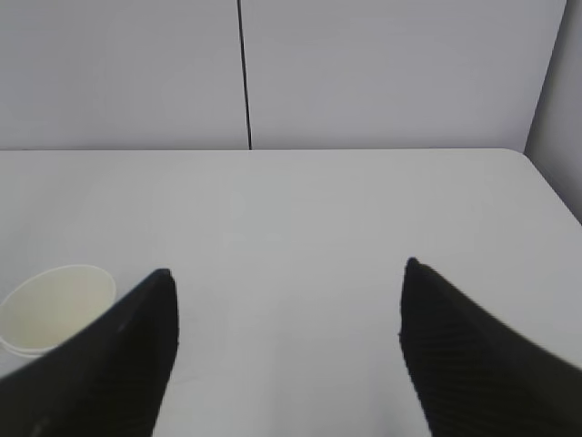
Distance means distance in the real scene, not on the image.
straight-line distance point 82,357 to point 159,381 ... 30 mm
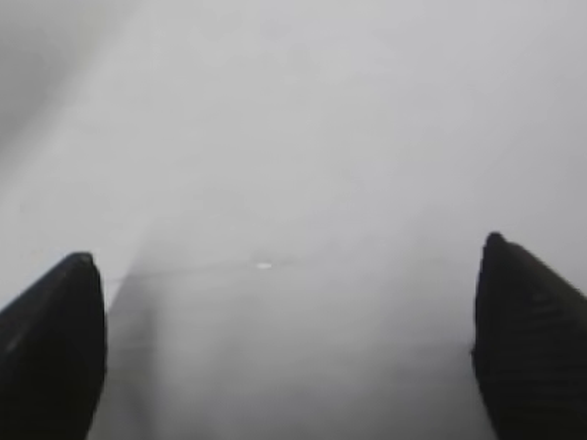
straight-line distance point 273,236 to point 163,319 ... 25 mm
